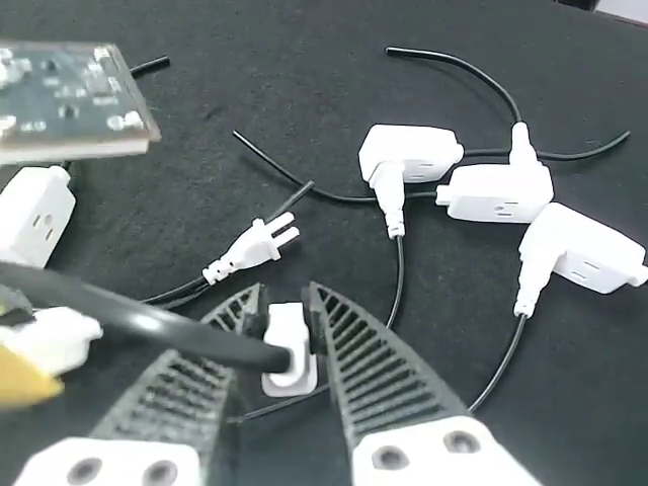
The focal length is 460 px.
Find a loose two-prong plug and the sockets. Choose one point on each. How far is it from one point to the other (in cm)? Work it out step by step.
Loose two-prong plug: pixel (253, 247), depth ~ 22.4 cm
Sockets: pixel (495, 192), depth ~ 23.6 cm
Offset across the image ~ 12.5 cm
Depth offset = 23.6 - 22.4 = 1.2 cm
Distance = sqrt(offset across the image**2 + depth offset**2) = sqrt(12.5**2 + 1.2**2) = 12.6 cm
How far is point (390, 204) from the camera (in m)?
0.24
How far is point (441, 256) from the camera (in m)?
0.24
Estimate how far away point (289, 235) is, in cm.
23.8
